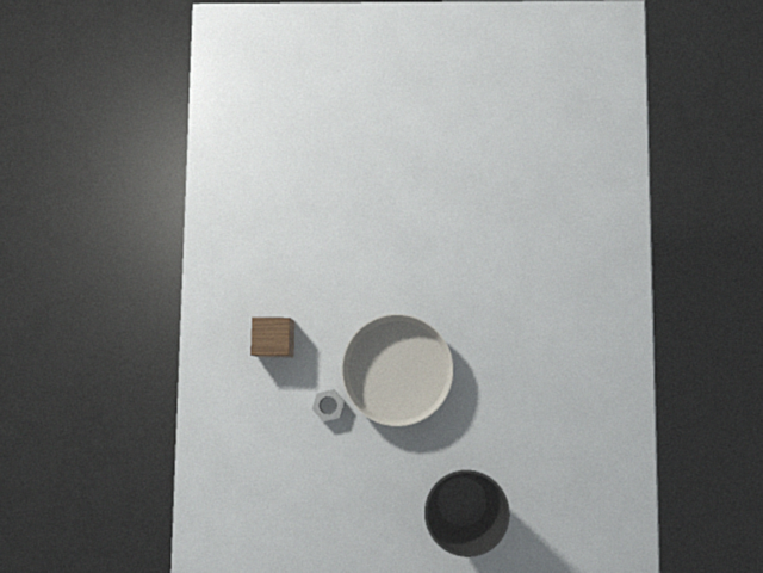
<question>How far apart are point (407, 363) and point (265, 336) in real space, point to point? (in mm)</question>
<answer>161 millimeters.</answer>
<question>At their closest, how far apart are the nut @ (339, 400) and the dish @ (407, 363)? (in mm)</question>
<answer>8 millimeters.</answer>
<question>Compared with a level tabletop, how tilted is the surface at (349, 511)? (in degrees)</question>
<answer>0 deg.</answer>
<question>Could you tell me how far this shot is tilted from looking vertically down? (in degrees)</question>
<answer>8 deg.</answer>
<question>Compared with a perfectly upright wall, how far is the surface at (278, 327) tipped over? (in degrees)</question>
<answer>90 deg.</answer>
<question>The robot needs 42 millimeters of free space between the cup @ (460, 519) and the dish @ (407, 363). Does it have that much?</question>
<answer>Yep.</answer>
